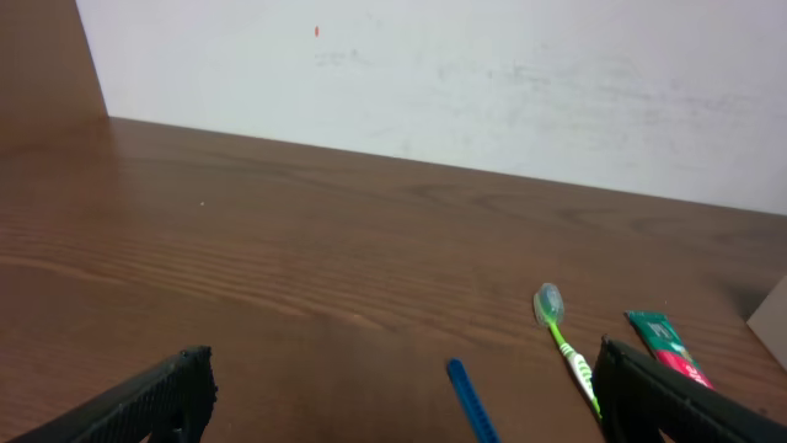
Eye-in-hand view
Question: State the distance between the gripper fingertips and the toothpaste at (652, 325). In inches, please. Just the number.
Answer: 13.2

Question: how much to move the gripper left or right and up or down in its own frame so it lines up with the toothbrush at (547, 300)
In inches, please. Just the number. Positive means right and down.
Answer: 5.1, 5.5

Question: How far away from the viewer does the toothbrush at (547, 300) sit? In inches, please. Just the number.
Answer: 13.5

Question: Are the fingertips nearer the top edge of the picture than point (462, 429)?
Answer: yes

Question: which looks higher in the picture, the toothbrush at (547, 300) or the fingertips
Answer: the toothbrush at (547, 300)

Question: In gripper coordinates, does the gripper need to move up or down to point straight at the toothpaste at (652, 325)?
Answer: down

